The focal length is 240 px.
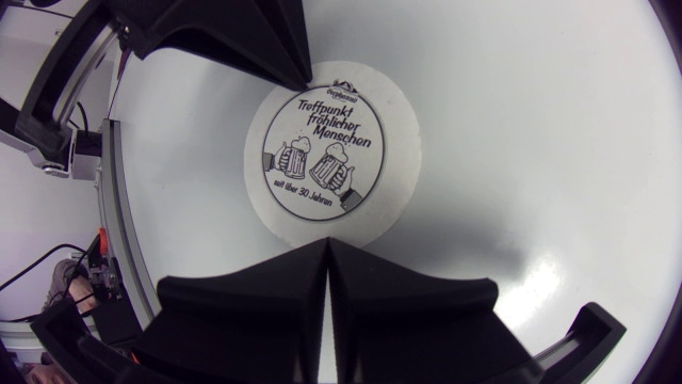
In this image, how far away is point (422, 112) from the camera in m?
0.101

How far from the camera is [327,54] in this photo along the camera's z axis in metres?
0.124

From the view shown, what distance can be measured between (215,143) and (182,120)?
0.066 metres

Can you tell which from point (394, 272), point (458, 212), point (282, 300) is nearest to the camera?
point (282, 300)

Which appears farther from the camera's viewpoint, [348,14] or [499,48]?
[348,14]

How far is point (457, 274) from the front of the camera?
9.0 centimetres

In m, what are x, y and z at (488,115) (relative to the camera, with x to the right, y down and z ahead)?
(0.069, -0.028, 0.088)

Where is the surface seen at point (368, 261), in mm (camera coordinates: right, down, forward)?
(13, 30, 84)

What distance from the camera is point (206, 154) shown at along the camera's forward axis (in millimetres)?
166

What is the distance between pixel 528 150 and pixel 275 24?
0.120m

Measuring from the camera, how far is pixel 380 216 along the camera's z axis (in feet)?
0.351

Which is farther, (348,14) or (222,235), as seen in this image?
(222,235)

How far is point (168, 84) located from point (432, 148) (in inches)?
10.75

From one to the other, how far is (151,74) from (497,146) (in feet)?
1.298

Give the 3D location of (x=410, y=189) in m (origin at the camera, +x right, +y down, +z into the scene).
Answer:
(0.034, 0.004, 0.102)

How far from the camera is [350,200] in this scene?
11.3 cm

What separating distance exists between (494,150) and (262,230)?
0.129m

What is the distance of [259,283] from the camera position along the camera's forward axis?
6.2 centimetres

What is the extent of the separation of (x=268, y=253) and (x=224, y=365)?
0.102 m

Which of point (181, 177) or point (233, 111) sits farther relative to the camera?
point (181, 177)

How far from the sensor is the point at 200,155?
0.557 ft

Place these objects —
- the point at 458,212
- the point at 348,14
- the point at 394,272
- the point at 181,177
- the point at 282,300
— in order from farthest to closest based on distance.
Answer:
the point at 181,177 → the point at 348,14 → the point at 458,212 → the point at 394,272 → the point at 282,300

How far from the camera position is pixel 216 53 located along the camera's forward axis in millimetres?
87
